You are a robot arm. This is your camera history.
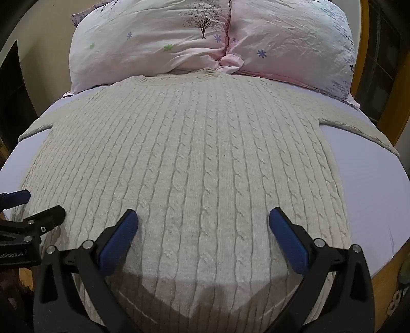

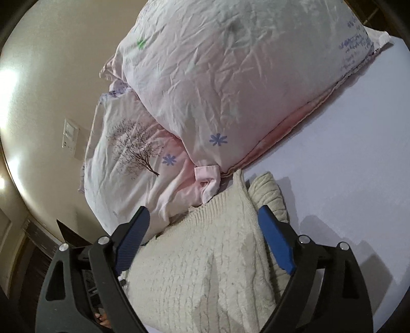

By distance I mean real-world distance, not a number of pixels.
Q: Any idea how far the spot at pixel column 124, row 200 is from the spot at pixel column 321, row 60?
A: That's roughly 445 mm.
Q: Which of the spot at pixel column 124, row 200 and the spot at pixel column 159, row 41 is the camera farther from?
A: The spot at pixel column 124, row 200 is the farther one.
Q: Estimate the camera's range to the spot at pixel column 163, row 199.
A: Roughly 309 mm.
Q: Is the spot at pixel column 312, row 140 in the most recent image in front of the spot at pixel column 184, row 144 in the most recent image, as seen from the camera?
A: Yep.
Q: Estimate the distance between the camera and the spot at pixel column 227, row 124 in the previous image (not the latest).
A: Around 185 mm.
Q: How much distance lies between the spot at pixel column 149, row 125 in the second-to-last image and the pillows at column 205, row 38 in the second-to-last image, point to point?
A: ~321 mm
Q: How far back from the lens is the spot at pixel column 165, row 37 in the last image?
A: The camera is 149 mm from the spot at pixel column 165, row 37 in the last image.
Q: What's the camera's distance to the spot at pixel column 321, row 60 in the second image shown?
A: 114 mm from the camera.
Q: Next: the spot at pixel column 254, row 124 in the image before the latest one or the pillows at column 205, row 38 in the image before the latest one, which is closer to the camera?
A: The spot at pixel column 254, row 124 in the image before the latest one sits closer.
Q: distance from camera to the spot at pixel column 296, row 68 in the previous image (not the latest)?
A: That's 319 mm.
